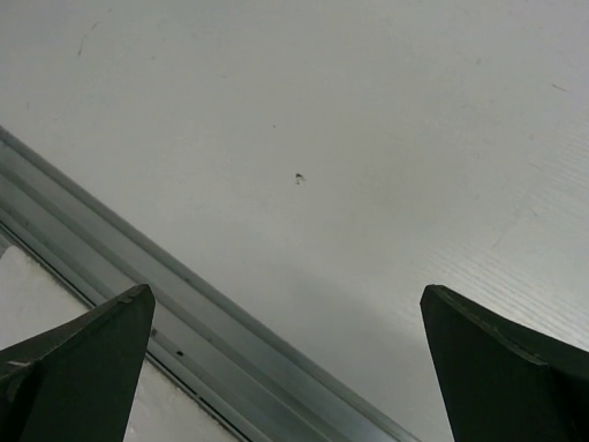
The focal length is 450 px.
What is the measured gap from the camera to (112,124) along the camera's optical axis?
1.468 ft

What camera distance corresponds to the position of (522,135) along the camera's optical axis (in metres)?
0.335

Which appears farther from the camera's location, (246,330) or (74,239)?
(74,239)

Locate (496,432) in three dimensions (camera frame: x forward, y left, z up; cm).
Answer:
(9.6, -4.3, -4.5)

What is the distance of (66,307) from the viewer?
0.407m

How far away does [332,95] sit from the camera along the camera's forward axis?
38.7 centimetres

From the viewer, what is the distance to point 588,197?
31.3 centimetres

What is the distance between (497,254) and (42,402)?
0.304m

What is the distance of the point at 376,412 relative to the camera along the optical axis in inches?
12.56

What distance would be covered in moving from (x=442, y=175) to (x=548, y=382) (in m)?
0.285

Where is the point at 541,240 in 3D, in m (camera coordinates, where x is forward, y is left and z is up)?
(0.315, -0.172, -0.014)

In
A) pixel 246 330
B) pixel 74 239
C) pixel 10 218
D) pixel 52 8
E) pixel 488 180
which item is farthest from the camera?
pixel 52 8

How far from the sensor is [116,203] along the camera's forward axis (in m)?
0.424

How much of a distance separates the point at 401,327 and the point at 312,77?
22.1cm

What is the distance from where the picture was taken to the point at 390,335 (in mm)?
328

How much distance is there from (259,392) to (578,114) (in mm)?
313

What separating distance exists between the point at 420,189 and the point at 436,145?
37 millimetres

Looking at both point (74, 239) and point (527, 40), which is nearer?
point (527, 40)

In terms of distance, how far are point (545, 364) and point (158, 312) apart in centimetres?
35.2

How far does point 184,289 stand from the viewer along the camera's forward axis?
38.4cm

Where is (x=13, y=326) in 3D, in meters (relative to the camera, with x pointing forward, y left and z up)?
(0.417, 0.263, -0.098)

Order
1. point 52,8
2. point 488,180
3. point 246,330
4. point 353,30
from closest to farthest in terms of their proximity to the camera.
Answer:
point 488,180 < point 246,330 < point 353,30 < point 52,8
